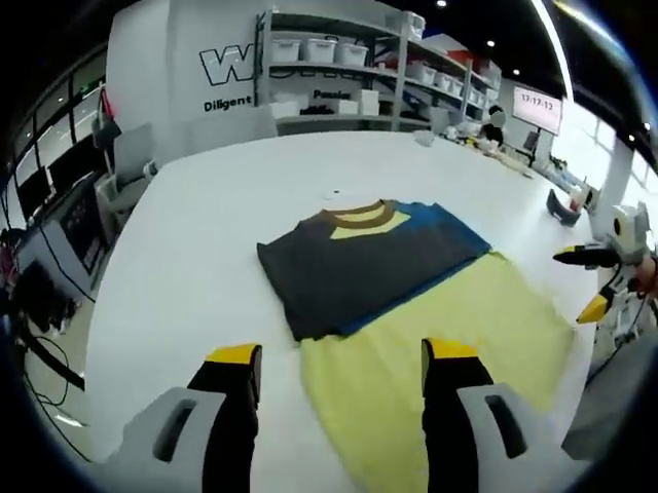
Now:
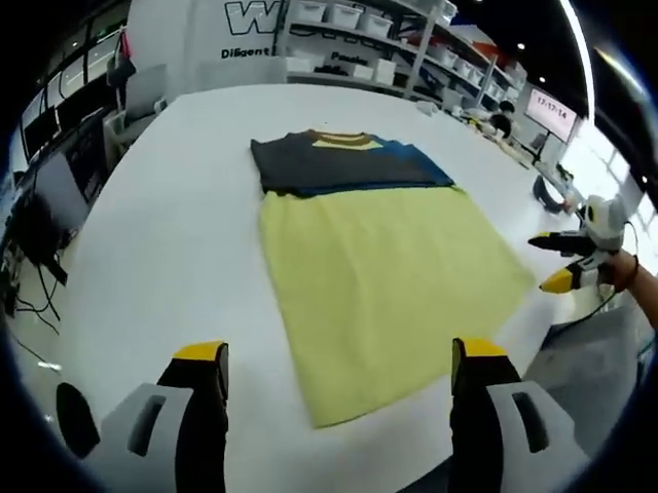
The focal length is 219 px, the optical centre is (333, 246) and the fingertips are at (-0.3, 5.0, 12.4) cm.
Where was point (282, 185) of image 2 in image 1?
[317, 327]
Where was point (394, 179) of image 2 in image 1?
[435, 271]
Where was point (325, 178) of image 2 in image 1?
[362, 297]
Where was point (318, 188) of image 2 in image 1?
[359, 319]
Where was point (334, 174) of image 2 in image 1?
[370, 286]
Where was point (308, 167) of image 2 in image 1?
[339, 284]
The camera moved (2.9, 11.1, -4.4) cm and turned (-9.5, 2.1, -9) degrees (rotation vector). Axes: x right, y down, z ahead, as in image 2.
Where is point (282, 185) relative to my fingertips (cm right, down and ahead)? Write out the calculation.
Same point in image 1: (317, 327)
Lens distortion: small
Without the rotation = (317, 327) rotated by (9.5, -2.1, 9) degrees = (301, 284)
Disparity in y = 284 − 185 = 99 px
Pixels from centre = 284 − 246 = 38 px
Depth = (focal length × move down − pixels from centre × move ahead) ÷ disparity = (219 × 11.1 − 38 × (-4.4)) ÷ 99 = (2430.9 − (-167.2)) ÷ 99 = 2598.1 ÷ 99 = 26.2 cm
Right of the camera ≈ -6.5 cm
Down from the camera ≈ -7.7 cm
From the fingertips = (right, down, depth) − fingertips = (-6.5, -7.7, 26.2) − (-0.3, 5.0, 12.4) = (-6.2, -12.7, 13.8) cm
Would the fingertips close on that exact spot? no
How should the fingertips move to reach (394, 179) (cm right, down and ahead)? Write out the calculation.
Same point in image 1: (435, 271)
Lens distortion: too large to triangulate
Depth by eye ≈ 31.4 cm
Right of the camera ≈ 9.2 cm
Down from the camera ≈ -10.3 cm
From the fingertips = (right, down, depth) − fingertips = (9.2, -10.3, 31.4) − (-0.3, 5.0, 12.4) = (9.5, -15.3, 19.0) cm
Would the fingertips close on that exact spot? no
